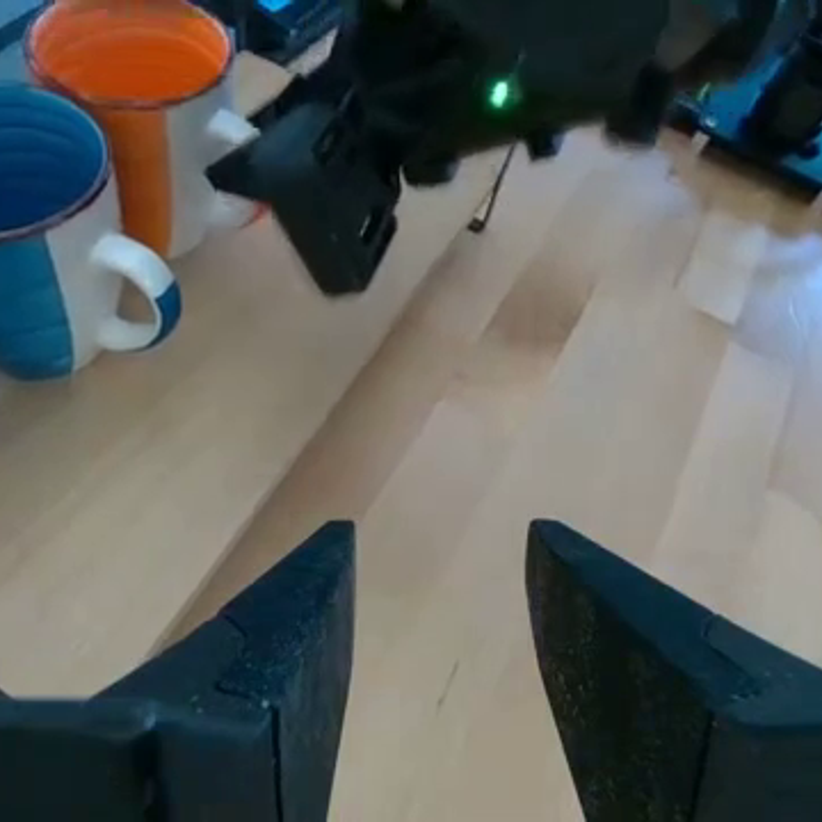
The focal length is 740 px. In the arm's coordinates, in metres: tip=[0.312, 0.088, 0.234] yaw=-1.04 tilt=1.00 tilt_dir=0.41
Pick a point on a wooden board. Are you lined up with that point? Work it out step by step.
Wooden board: pixel (46, 558)
Where the gripper would land, going straight down: (293, 814)
Gap right in the image ≈ -0.108 m
Gap up in the image ≈ 0.082 m
Image right, in the arm's axes = (cos(yaw), sin(yaw)) = (cos(-1.04), sin(-1.04)) = (0.506, -0.862)
Image up, in the arm's axes = (-sin(yaw), cos(yaw)) = (0.862, 0.506)
Move = gap right × image right + gap up × image up = -0.108 × (0.506, -0.862) + 0.082 × (0.862, 0.506) = (0.016, 0.135) m
New position = tip + move = (0.312, 0.088) + (0.016, 0.135) = (0.328, 0.223) m
Distance to move = √(0.016² + 0.135²) = 0.136 m
Lined up (within 0.02 m)? 0.136 ≥ 0.02, so no
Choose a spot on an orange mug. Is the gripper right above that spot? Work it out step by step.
Orange mug: pixel (131, 55)
Where the gripper would land, going straight down: (293, 814)
Gap right in the image ≈ -0.104 m
Gap up in the image ≈ 0.286 m
Image right, in the arm's axes = (cos(yaw), sin(yaw)) = (cos(-1.04), sin(-1.04)) = (0.506, -0.862)
Image up, in the arm's axes = (-sin(yaw), cos(yaw)) = (0.862, 0.506)
Move = gap right × image right + gap up × image up = -0.104 × (0.506, -0.862) + 0.286 × (0.862, 0.506) = (0.194, 0.234) m
New position = tip + move = (0.312, 0.088) + (0.194, 0.234) = (0.506, 0.322) m
Distance to move = √(0.194² + 0.234²) = 0.304 m
Lined up (within 0.02 m)? 0.304 ≥ 0.02, so no
